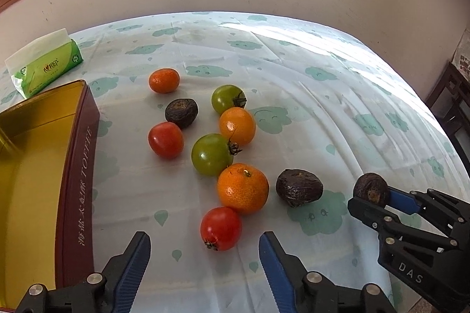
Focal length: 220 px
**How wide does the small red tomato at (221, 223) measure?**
Approximately 2.9 cm.

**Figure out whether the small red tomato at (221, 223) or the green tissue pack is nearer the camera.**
The small red tomato.

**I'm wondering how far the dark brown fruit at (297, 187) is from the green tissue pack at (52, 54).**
Approximately 42.2 cm.

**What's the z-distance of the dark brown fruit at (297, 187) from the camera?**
Approximately 15.9 cm.

